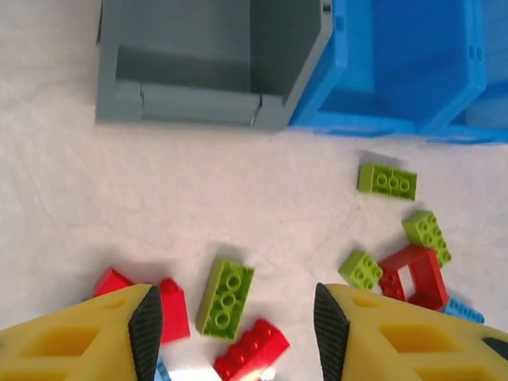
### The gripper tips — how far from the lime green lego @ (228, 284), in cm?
23.7 cm.

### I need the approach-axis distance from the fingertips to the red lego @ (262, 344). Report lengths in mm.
145 mm.

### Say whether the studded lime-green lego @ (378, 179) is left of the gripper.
Nope.

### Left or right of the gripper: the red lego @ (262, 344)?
Right.

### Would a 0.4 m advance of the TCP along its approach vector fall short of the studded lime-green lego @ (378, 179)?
Nope.

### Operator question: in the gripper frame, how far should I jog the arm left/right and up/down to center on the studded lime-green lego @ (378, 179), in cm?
15.0 cm right, 11.0 cm down.

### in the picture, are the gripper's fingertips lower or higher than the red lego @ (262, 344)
Higher.

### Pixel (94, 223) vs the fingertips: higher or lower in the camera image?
Higher.

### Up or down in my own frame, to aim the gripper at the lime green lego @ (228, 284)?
Down.

